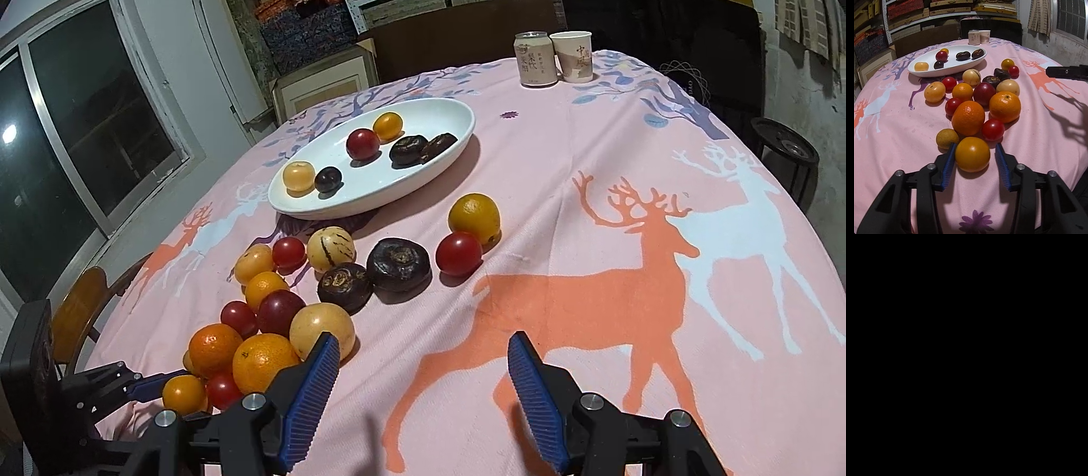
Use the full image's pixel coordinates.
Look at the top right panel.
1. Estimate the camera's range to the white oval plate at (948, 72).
0.238 metres
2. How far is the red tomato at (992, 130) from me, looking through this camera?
0.126 metres
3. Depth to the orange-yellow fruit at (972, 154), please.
0.097 metres
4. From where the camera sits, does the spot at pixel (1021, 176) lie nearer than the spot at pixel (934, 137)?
Yes
